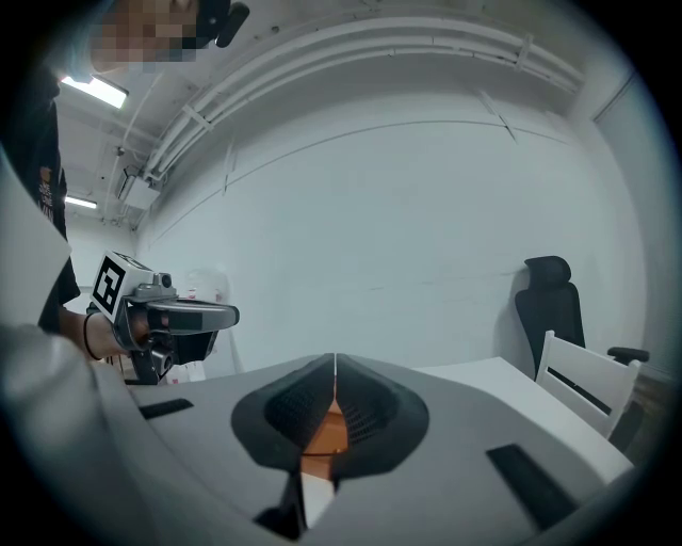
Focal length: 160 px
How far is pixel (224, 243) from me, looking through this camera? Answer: 117.8 cm
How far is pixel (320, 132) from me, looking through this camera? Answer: 98.8 cm
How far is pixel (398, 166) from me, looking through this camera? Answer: 81.9 cm
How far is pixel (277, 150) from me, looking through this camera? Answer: 108.9 cm
